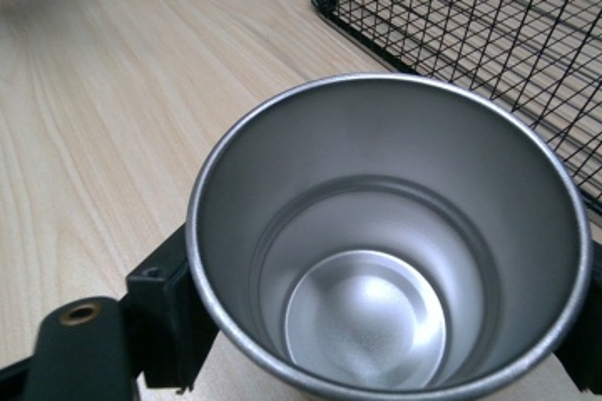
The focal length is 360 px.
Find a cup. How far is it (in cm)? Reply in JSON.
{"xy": [387, 243], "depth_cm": 11.8}
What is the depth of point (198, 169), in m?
0.190
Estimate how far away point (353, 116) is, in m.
0.091
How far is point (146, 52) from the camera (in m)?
0.254
